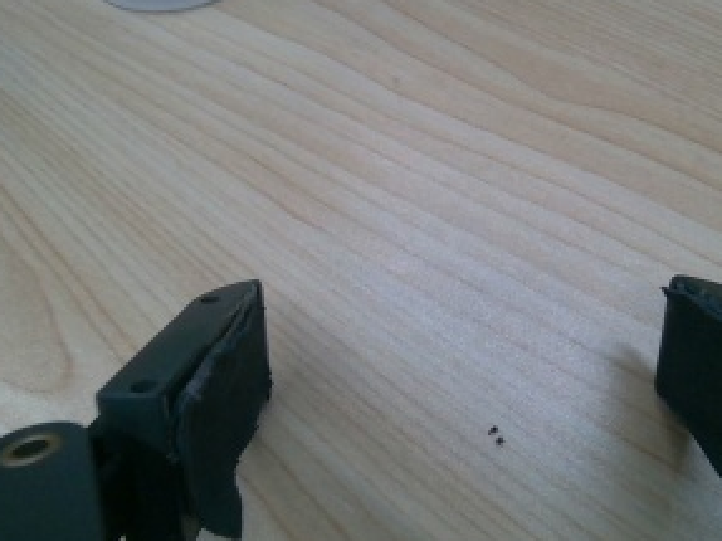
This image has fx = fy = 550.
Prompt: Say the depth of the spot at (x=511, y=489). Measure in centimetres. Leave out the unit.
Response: 9.3

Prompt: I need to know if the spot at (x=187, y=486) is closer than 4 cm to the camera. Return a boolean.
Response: False

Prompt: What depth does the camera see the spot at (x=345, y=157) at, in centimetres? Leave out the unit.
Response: 13.2

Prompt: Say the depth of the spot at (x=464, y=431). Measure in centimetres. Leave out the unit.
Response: 9.8

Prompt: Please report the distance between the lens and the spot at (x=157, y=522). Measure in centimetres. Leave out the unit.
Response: 6.5

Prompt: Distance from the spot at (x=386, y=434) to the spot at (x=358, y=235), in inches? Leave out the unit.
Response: 1.7

